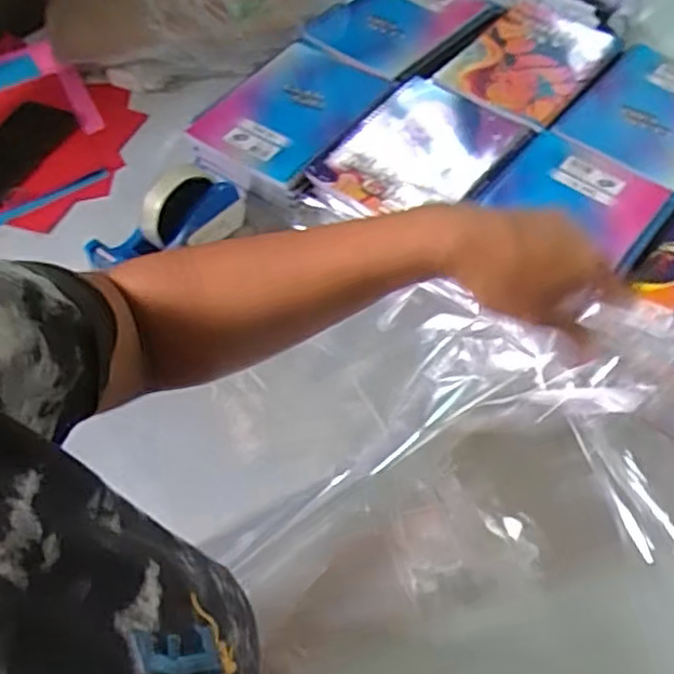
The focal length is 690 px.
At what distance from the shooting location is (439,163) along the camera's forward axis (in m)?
0.717

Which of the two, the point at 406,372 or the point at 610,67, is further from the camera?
the point at 610,67

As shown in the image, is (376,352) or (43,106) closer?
(376,352)

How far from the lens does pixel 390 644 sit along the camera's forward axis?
516 millimetres

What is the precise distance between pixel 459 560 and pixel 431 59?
21.94 inches

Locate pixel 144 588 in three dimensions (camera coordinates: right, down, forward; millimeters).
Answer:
(-73, 95, 273)

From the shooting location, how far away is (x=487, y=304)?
1.243ft

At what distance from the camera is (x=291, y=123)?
2.469ft

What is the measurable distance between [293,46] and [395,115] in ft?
0.595

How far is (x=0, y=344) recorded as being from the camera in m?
0.274

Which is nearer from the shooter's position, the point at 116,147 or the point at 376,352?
the point at 376,352

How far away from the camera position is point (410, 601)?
53.7cm

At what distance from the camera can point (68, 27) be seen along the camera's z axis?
884 millimetres

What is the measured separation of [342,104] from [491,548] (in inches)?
19.12

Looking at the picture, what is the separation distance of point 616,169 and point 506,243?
0.401 m

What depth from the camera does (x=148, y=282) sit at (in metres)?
0.387

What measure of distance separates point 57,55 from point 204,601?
2.778 feet

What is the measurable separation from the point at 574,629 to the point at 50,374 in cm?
42.6

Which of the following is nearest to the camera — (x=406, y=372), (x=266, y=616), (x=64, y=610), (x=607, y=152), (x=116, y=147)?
(x=64, y=610)

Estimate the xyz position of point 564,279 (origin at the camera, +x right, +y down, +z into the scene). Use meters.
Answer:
(0.124, -0.031, 0.368)

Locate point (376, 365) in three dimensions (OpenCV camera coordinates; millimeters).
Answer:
(36, 26, 633)

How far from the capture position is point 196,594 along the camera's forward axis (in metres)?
0.297

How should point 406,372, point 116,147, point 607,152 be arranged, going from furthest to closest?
point 116,147 > point 607,152 > point 406,372
